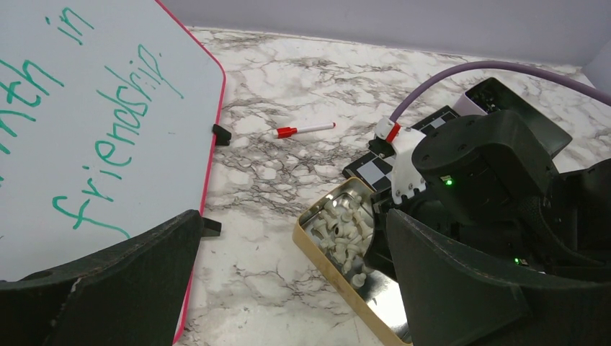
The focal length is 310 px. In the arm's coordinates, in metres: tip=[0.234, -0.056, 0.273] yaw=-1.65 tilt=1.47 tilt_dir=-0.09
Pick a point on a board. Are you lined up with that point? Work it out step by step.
Board: at (113, 81)
Spot straight below the gripper: (263, 318)
Offset right in the picture ~ -0.184 m
Offset up in the picture ~ 0.204 m
Picture right, in the arm's axes = (cos(yaw), sin(yaw)) = (cos(-1.65), sin(-1.65)) = (-0.079, -0.997)
Picture up, in the arm's axes = (-sin(yaw), cos(yaw)) = (0.997, -0.079)
Move = offset right * picture right + offset up * picture up = -0.184 * (-0.079, -0.997) + 0.204 * (0.997, -0.079) = (0.218, 0.167) m
Goal = tip + move = (0.234, -0.056) + (0.218, 0.167) = (0.452, 0.111) m
Length of the move = sqrt(0.218**2 + 0.167**2) = 0.275 m
Lined up (within 0.02 m)? 0.275 >= 0.02, so no
